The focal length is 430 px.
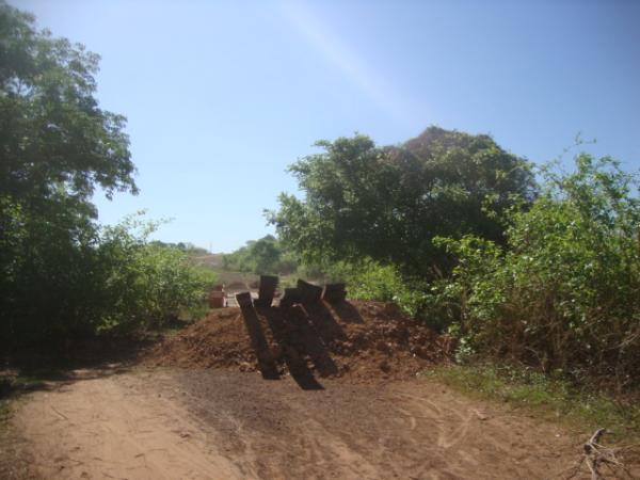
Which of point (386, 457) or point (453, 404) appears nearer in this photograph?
point (386, 457)

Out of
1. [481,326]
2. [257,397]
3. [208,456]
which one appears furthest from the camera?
[481,326]

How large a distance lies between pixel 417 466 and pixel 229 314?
5277 millimetres

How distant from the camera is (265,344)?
689cm

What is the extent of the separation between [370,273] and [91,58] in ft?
33.6

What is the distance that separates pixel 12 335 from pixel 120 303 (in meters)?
1.98

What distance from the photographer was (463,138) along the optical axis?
13430 millimetres

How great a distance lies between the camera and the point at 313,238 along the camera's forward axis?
13.1 meters

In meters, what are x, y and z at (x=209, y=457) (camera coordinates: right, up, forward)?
(-0.93, -1.82, 3.58)

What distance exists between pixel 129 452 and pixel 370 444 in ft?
6.88

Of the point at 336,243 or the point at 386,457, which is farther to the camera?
the point at 336,243

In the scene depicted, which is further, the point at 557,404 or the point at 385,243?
the point at 385,243

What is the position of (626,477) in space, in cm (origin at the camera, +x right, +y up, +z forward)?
(227, -176, 316)

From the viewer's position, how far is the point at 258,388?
5.60m

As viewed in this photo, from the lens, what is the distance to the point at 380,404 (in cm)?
497

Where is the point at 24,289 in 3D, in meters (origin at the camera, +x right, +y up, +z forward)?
(-5.45, -0.91, 7.86)

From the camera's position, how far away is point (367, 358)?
6.43m

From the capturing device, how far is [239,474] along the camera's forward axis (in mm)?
3320

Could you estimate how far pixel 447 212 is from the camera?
11883mm

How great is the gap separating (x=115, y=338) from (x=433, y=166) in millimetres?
9492

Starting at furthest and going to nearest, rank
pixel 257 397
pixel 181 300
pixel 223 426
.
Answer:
pixel 181 300 > pixel 257 397 > pixel 223 426

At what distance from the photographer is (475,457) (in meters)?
3.61

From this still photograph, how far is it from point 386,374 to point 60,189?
8.48 meters
